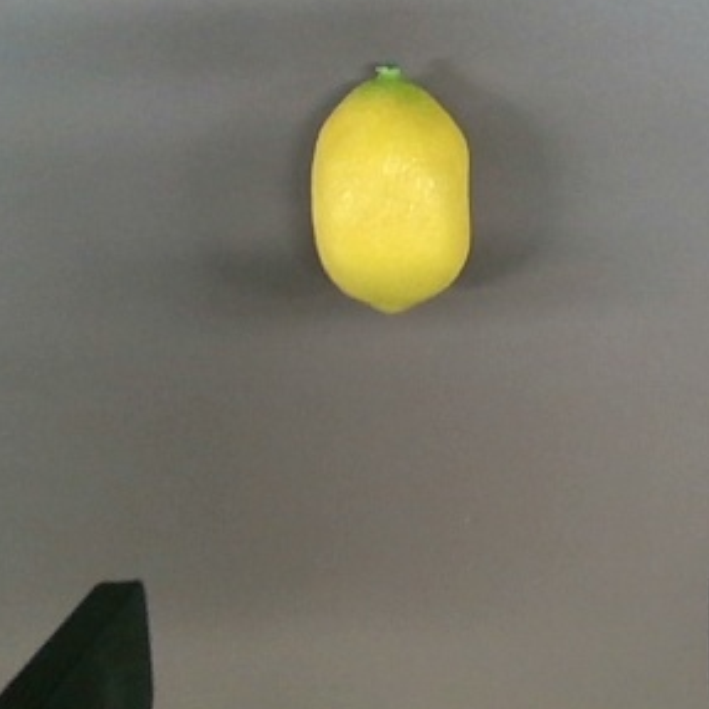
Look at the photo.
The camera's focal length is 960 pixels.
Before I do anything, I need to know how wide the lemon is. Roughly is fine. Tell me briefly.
6 centimeters

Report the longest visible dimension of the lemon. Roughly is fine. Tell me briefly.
I'd guess 9 centimeters.

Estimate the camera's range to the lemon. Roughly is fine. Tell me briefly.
Maybe 34 centimeters.

